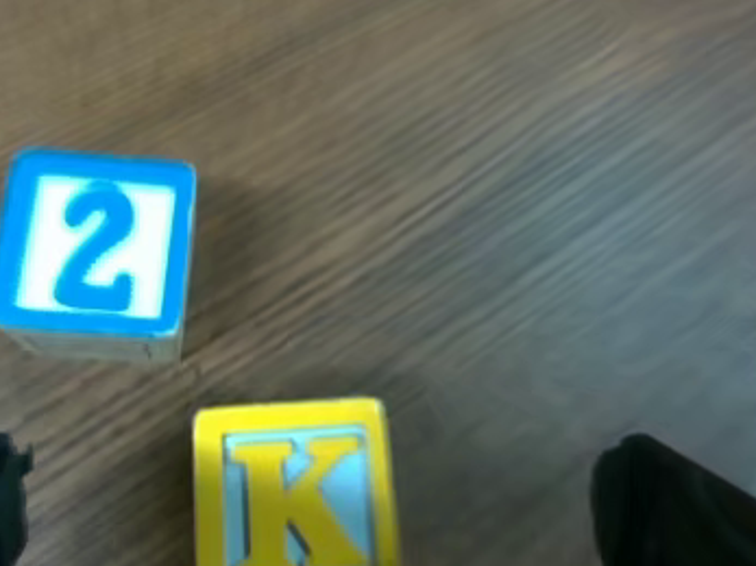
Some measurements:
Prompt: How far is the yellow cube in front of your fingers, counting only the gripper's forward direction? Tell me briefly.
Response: Close to 0.8 cm.

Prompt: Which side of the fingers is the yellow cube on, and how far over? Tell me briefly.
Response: About 0.4 cm to the left.

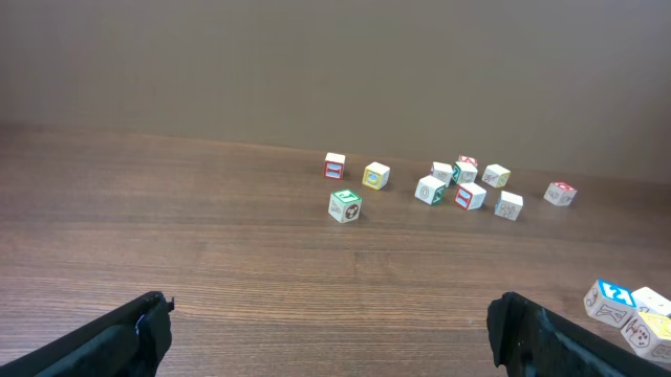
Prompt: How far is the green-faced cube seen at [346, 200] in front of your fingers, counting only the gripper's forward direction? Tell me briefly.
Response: Close to 30.5 cm.

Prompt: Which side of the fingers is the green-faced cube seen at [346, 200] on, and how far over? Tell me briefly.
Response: About 1.3 cm to the right.

